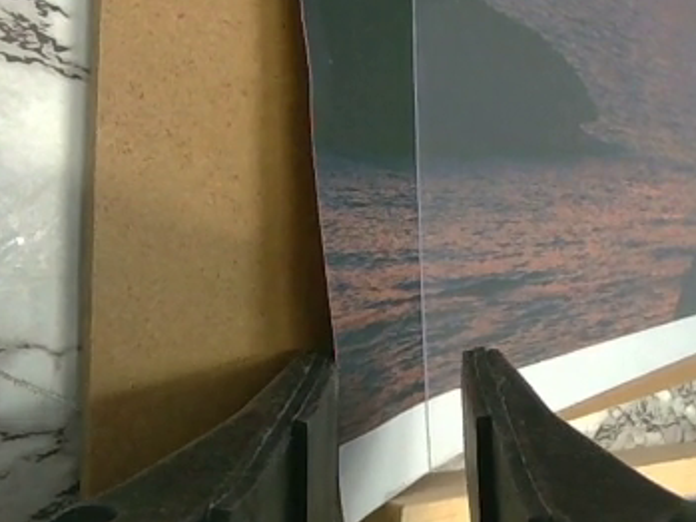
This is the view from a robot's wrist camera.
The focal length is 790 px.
> Between the spot at pixel (174,156) and the spot at pixel (409,465), which is at greater depth? Answer in a sentence.
Between the spot at pixel (409,465) and the spot at pixel (174,156), the one that lies farther from the camera is the spot at pixel (409,465).
> Range to the spot at pixel (156,517)? Tell me briefly.
The spot at pixel (156,517) sits 0.075 m from the camera.
> Looking from the camera, how much further away is the spot at pixel (395,260) than the spot at pixel (481,425)? Answer in a sentence.
Relative to the camera, the spot at pixel (395,260) is deeper than the spot at pixel (481,425) by 0.069 m.
